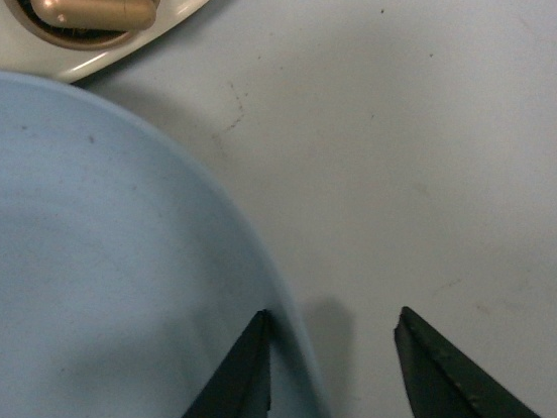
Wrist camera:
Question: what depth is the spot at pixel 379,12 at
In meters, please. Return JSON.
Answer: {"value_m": 0.143}

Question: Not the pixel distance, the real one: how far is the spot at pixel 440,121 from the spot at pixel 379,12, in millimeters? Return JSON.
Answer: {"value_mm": 46}

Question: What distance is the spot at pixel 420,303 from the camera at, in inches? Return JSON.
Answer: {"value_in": 4.5}

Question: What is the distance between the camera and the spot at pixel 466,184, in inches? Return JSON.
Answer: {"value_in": 4.8}

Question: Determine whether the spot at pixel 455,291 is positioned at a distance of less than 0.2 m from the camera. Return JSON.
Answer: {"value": true}

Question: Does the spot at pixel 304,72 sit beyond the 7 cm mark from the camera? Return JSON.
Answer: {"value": true}

